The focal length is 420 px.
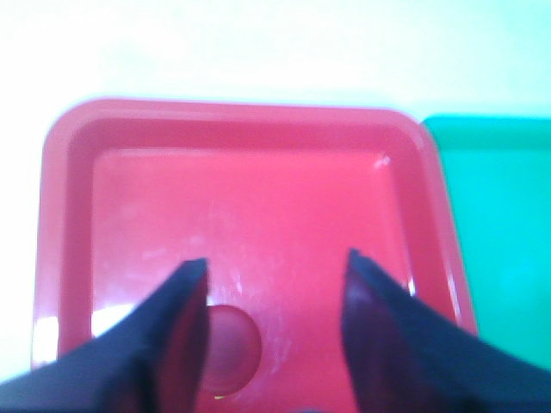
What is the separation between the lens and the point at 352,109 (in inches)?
12.19

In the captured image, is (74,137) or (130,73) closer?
(74,137)

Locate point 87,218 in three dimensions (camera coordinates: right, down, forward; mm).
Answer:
(-114, 19, 256)

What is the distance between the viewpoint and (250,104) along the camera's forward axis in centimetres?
28.7

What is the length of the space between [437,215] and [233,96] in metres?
0.172

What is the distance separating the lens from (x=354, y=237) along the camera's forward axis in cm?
30.8

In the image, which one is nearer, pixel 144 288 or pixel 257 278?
pixel 144 288

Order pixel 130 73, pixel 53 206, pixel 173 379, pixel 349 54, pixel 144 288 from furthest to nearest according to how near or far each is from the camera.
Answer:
1. pixel 349 54
2. pixel 130 73
3. pixel 144 288
4. pixel 53 206
5. pixel 173 379

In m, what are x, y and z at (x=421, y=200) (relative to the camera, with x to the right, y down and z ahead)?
(0.104, 0.009, 0.304)

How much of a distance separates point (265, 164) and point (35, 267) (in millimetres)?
157

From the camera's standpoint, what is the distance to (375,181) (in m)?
0.329

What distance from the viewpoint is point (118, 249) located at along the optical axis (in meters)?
0.261

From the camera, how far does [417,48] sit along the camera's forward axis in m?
0.388

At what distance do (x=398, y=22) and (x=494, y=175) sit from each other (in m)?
0.162

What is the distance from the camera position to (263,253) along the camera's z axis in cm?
28.6

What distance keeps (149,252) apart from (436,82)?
0.286 m

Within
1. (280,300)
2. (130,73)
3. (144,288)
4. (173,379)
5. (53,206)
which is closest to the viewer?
(173,379)

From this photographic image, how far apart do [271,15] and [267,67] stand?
0.167ft

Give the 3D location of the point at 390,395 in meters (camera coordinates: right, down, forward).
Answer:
(0.021, 0.039, 0.079)

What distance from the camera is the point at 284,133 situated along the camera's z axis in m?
0.300

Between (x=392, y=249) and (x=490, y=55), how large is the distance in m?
0.232

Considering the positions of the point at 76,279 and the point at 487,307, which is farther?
the point at 487,307

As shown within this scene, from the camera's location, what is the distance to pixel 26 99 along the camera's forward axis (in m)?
0.279
